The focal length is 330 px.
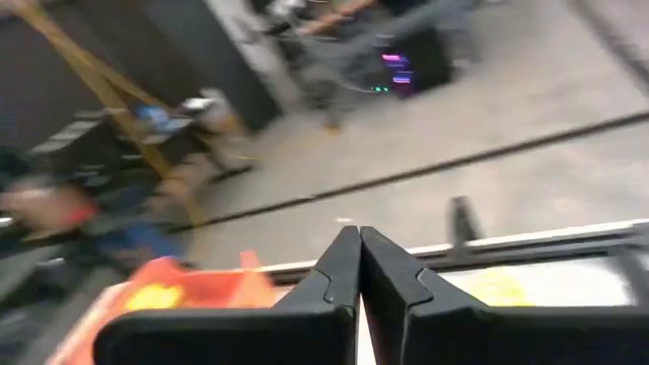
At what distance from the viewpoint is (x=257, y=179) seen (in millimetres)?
2675

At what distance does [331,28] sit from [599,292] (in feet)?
7.844

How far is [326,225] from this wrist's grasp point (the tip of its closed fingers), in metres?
1.687

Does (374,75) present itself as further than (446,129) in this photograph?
Yes

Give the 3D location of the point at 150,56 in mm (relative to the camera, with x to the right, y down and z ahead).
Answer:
(-1352, -985, 2509)

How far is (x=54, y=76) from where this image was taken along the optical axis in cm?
214.1

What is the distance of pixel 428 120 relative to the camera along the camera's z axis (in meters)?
2.065

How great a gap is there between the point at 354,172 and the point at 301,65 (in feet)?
3.973

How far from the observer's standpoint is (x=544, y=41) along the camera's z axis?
6.843 ft

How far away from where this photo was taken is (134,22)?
2.440 m

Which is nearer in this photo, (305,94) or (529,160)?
(529,160)

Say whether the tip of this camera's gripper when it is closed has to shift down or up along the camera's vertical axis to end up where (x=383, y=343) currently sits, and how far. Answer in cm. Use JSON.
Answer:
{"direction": "down", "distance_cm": 1.8}

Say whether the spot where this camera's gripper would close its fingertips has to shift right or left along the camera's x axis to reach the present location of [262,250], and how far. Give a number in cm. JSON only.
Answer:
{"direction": "left", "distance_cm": 37.6}

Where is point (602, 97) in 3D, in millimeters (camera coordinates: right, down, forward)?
(1251, -391, 1470)

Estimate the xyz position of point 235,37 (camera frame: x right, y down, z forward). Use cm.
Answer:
(-80.2, -130.5, 289.8)

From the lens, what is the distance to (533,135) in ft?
4.960

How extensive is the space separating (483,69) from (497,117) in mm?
636

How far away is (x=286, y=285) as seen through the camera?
20.09 inches

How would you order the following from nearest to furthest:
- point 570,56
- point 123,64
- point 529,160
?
point 529,160 < point 570,56 < point 123,64

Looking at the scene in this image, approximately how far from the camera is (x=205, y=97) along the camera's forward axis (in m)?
2.781

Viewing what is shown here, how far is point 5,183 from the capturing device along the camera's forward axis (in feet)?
6.309

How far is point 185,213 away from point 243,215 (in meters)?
0.623

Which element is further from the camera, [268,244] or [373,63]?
[373,63]

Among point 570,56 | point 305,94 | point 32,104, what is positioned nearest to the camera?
point 570,56

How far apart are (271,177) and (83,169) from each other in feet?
3.930

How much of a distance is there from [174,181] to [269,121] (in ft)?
3.494

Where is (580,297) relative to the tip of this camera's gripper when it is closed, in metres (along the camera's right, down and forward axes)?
(0.232, 0.090, 0.200)
